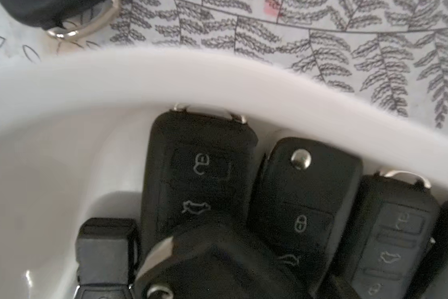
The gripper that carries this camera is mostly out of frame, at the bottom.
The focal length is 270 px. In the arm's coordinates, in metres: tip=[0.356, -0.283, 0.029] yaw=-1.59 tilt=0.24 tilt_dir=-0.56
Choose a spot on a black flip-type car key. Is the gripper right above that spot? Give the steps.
Black flip-type car key: at (199, 164)
Going straight down, the gripper lands at: (247, 290)
Error right in the picture ≈ -0.014 m
Error up in the picture ≈ 0.047 m
Picture right, in the arm's axes = (cos(yaw), sin(yaw)) = (cos(-1.59), sin(-1.59)) = (-0.019, -1.000)
Picture up, in the arm's axes = (-sin(yaw), cos(yaw)) = (1.000, -0.019)
Move = error right × picture right + error up × picture up = -0.014 × (-0.019, -1.000) + 0.047 × (1.000, -0.019) = (0.047, 0.013) m
Target = tip + move = (0.356, -0.283) + (0.047, 0.013) = (0.403, -0.270) m
Distance to move = √(0.047² + 0.013²) = 0.049 m
Lined up (within 0.02 m)? 0.049 ≥ 0.02, so no
